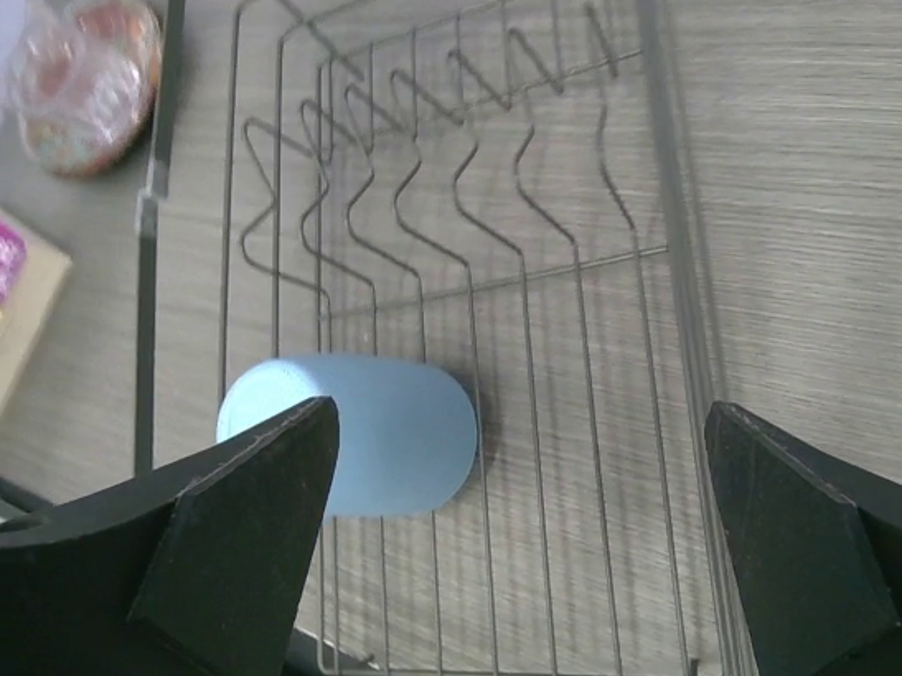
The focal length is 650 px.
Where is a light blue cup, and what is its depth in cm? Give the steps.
Pixel: (408, 419)
Edge pixels: (347, 355), (347, 515)
Span in the image = 515 − 355 = 160 px
Physical span ≈ 6.6 cm
Distance = focal length × physical span ÷ span in the image = 650 × 6.6 ÷ 160 = 26.8 cm
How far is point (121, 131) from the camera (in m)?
0.50
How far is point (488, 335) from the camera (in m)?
0.36
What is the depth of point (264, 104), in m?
0.46
